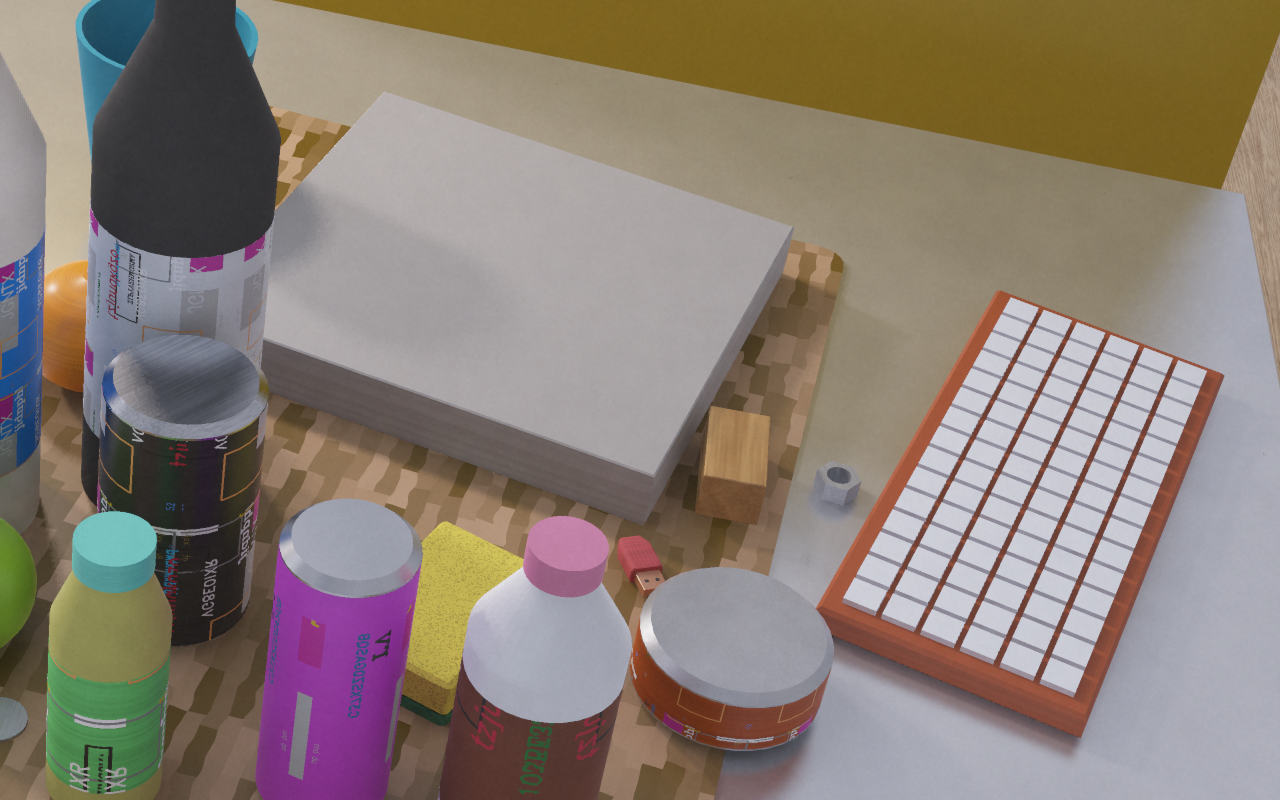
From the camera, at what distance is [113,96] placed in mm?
972

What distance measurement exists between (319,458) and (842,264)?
1.137ft

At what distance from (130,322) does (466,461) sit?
0.656ft

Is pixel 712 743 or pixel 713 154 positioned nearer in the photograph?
pixel 712 743

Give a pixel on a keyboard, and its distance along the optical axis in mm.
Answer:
(1025, 512), 1166 mm

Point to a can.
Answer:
[731,658]

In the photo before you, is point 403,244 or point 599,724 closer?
point 599,724

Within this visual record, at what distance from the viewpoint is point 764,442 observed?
1.16 meters

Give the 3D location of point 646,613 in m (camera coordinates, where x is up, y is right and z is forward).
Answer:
(-0.092, 0.003, 1.038)

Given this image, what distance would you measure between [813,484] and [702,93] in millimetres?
362

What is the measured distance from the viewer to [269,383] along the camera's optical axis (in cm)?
116.1

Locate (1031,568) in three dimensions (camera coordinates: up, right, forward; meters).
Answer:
(-0.079, 0.184, 1.134)

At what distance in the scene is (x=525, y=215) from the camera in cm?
126.5

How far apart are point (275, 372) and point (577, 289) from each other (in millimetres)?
162

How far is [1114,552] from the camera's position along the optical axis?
3.785ft

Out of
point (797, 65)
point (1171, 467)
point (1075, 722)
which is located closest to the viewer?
point (1075, 722)

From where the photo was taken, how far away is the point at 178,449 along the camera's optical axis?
0.95 metres

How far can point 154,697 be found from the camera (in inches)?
36.03

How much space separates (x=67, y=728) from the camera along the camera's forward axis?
91.5cm
